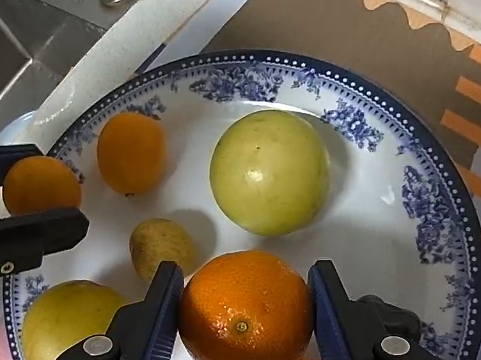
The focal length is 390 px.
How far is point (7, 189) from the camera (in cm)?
13.4
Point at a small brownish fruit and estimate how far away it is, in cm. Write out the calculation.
Location: (163, 247)
Endpoints: (130, 254), (192, 241)
Span in the image = √((192 - 130)² + (254 - 241)²) = 63 px
Physical span ≈ 2.6 cm
Depth = focal length × physical span / span in the image = 390 × 2.6 / 63 = 16.1 cm
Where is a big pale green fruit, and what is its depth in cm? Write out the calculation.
Location: (270, 172)
Endpoints: (254, 112), (286, 233)
Span in the image = √((286 - 254)² + (233 - 112)²) = 125 px
Physical span ≈ 4.7 cm
Depth = focal length × physical span / span in the image = 390 × 4.7 / 125 = 14.7 cm
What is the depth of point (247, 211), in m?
0.143
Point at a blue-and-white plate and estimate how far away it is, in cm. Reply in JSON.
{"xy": [444, 186], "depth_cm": 15.3}
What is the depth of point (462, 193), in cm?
14.9
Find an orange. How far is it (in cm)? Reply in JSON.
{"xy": [41, 184], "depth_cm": 13.6}
